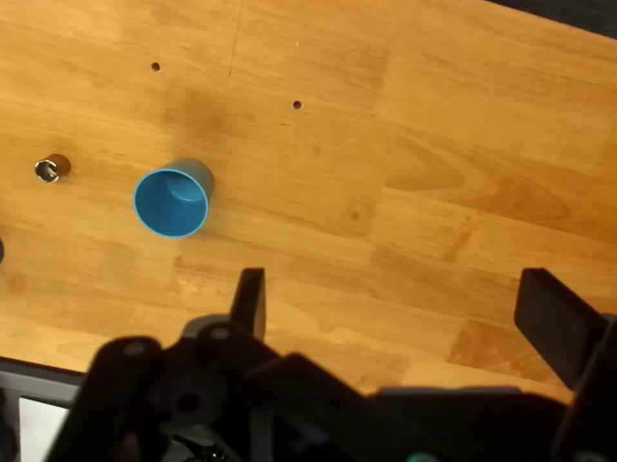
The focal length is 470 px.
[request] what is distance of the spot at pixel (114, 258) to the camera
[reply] around 60.8 cm
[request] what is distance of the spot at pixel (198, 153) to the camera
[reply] around 55.1 cm
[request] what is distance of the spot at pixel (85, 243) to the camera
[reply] around 60.2 cm
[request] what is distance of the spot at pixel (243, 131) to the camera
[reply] around 53.9 cm
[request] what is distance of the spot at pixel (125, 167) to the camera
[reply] around 56.1 cm
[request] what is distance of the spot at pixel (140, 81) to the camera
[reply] around 52.2 cm
